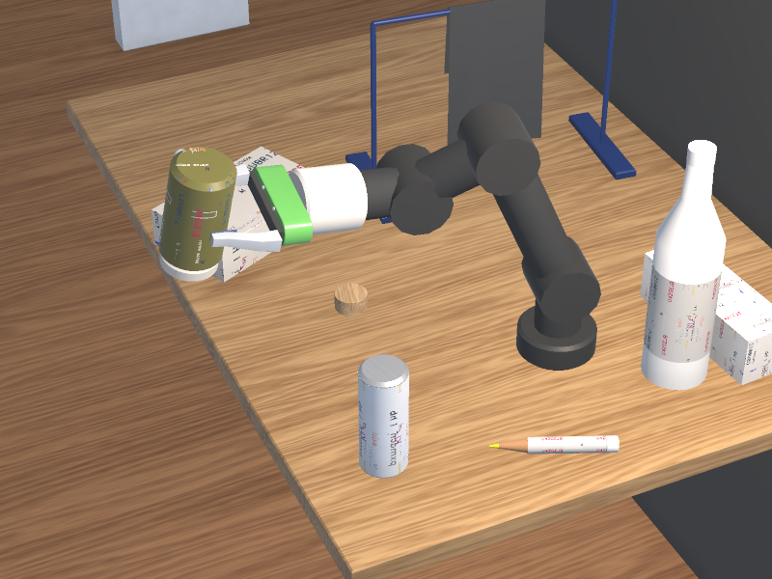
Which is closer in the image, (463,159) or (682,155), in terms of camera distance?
(463,159)

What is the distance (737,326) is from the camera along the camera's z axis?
1.931 metres

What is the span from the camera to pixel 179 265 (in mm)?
1788

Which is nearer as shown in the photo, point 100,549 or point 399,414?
point 399,414

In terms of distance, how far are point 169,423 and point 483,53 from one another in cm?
98.5

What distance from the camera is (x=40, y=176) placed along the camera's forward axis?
3.470 m

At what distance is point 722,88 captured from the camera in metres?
2.176

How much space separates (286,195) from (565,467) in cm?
41.8

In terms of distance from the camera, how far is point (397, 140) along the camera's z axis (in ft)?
7.787

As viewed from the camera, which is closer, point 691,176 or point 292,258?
point 691,176

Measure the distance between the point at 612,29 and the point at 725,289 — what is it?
43.6cm

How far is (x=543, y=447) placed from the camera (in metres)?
1.847

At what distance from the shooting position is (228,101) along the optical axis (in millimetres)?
2458

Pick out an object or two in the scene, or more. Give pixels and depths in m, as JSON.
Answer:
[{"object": "jar", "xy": [196, 212], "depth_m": 1.735}, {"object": "can", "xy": [383, 415], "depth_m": 1.770}]

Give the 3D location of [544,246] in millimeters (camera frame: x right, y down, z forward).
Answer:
(174, -47, 1878)

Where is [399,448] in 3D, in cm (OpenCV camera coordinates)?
(1.5, 16.8, 180.6)

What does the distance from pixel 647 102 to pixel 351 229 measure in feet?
2.229

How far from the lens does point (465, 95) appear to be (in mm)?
2218
